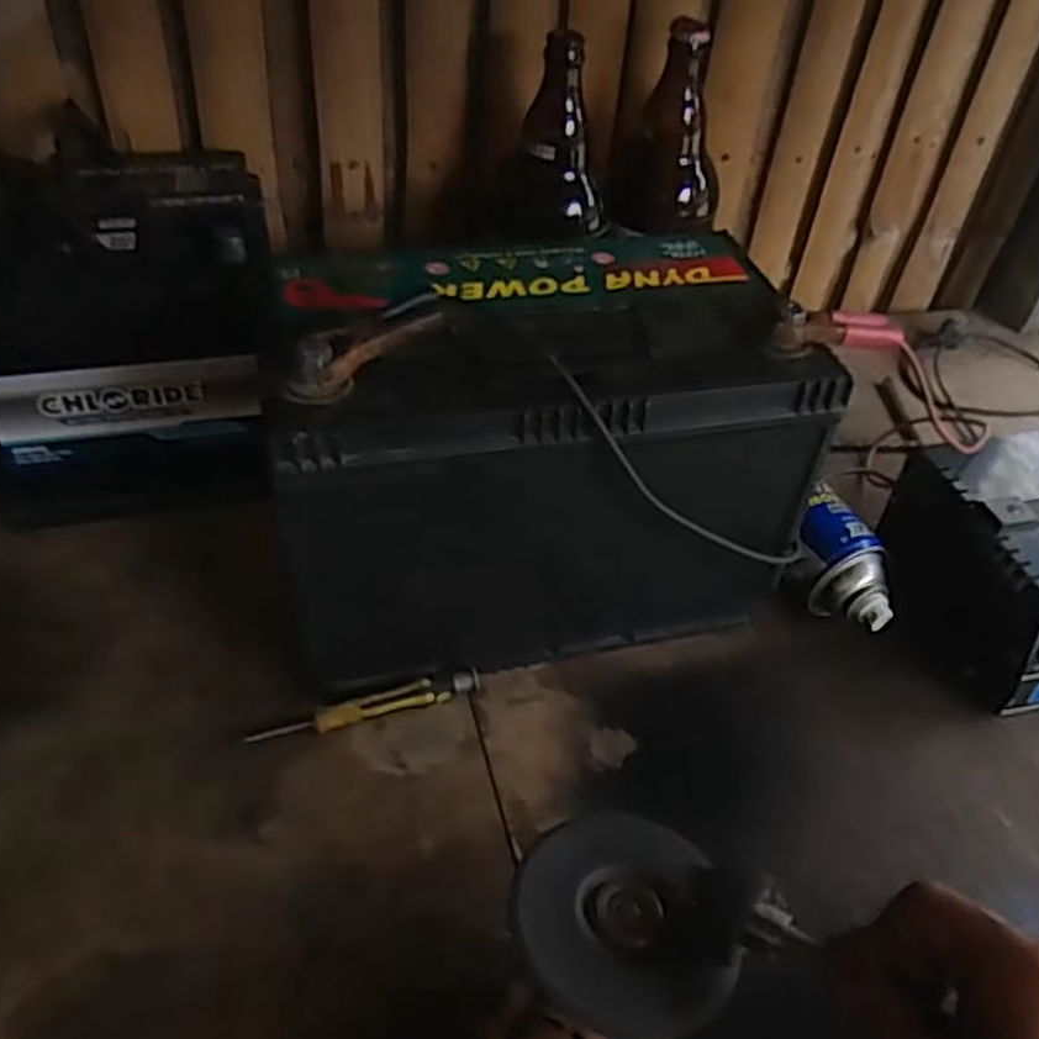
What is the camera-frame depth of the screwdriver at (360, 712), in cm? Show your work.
Edge pixels: (242, 742), (478, 678)
Actual size parallel to the image plane ~ 14.2 cm
Size in pixels = sqrt((478 - 242)**2 + (742 - 678)**2) = 245 px
Focal length ~ 920 px
Depth = focal length * actual size / size in pixels = 920 * 14.2 / 245 = 53.3 cm
